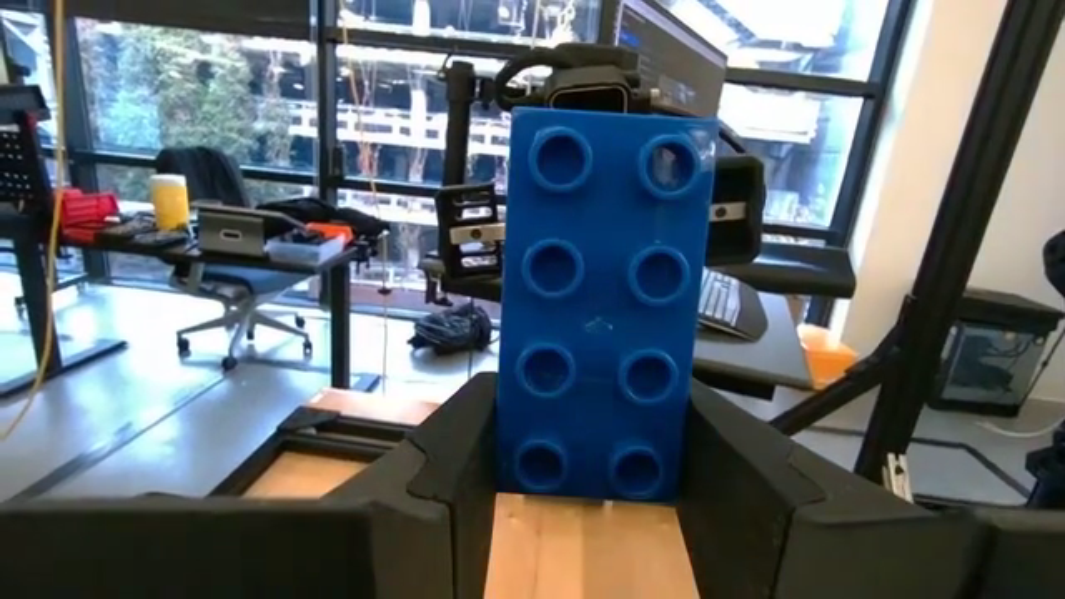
| width of the blue block | 1.2 in. |
